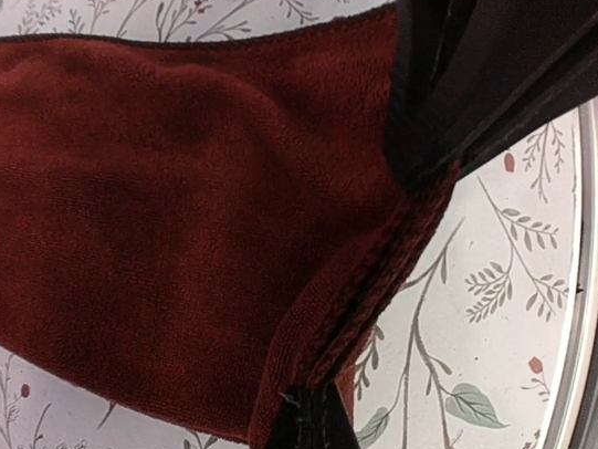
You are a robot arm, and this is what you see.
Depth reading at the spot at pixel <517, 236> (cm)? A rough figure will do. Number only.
14
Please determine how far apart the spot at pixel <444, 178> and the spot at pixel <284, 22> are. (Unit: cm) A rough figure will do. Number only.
11
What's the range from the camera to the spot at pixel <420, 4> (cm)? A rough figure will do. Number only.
7
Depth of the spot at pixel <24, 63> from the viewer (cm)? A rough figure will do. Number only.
14
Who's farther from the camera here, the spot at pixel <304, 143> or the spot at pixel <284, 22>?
spot at pixel <284, 22>
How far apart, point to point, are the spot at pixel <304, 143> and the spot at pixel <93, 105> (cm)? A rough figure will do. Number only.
9
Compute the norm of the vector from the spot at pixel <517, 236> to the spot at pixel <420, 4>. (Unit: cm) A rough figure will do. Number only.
11
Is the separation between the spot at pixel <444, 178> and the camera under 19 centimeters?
yes
